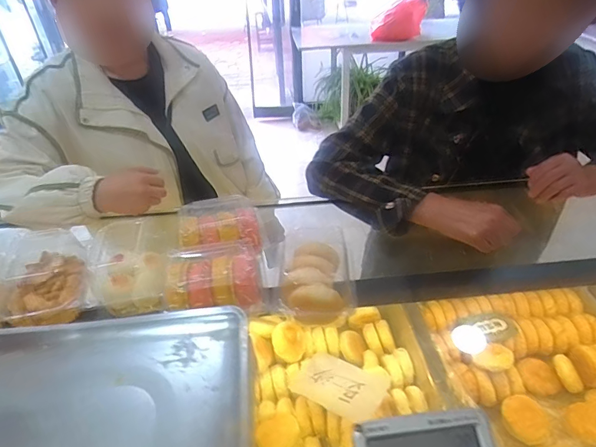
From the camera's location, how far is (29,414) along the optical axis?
352 mm

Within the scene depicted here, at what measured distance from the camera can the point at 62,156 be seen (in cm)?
81.7

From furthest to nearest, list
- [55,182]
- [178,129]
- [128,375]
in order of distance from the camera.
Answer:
[178,129], [55,182], [128,375]

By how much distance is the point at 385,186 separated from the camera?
69.3 cm

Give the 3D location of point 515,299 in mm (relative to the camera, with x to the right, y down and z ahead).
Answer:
(432, 152, 816)

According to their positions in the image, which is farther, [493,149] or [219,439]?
[493,149]

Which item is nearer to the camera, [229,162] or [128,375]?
[128,375]

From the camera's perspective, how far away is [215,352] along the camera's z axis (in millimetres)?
380

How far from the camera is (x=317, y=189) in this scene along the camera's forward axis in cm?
76.9

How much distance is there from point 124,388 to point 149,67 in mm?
740

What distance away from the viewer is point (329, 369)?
0.693 metres

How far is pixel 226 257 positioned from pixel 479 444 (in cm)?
35.2

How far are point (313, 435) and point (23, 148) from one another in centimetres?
73.3

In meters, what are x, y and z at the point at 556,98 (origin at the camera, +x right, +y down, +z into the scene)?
(0.488, -0.236, 0.773)

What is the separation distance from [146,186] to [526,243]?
83.3 cm

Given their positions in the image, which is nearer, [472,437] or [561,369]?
[472,437]

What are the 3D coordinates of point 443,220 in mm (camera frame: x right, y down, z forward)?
(233, -4, 658)

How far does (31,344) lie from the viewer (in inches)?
15.53

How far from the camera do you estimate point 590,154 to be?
830 mm

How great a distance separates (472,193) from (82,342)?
2.774ft

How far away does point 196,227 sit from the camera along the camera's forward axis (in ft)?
1.946

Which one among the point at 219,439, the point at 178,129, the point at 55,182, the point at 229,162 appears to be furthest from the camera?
the point at 229,162

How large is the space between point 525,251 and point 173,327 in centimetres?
85.3
